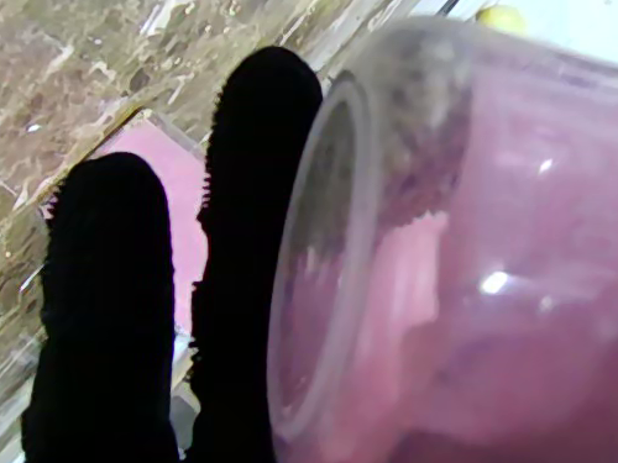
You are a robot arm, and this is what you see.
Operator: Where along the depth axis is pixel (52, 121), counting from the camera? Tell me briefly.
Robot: In this image, the depth of pixel (52, 121) is roughly 0.219 metres.
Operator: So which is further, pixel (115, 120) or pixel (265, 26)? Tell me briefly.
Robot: Between pixel (115, 120) and pixel (265, 26), the more distant from the lens is pixel (265, 26).
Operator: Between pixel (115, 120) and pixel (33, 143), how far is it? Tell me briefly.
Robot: Measured point to point, pixel (33, 143) and pixel (115, 120) are 0.039 metres apart.
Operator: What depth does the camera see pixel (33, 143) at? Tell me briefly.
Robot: The depth of pixel (33, 143) is 0.220 metres.
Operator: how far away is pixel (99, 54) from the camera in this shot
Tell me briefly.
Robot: From the lens, pixel (99, 54) is about 0.213 metres away.
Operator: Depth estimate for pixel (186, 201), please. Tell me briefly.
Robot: In this image, the depth of pixel (186, 201) is roughly 0.259 metres.
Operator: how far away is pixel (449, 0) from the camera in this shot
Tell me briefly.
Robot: The distance between the lens and pixel (449, 0) is 0.572 metres.
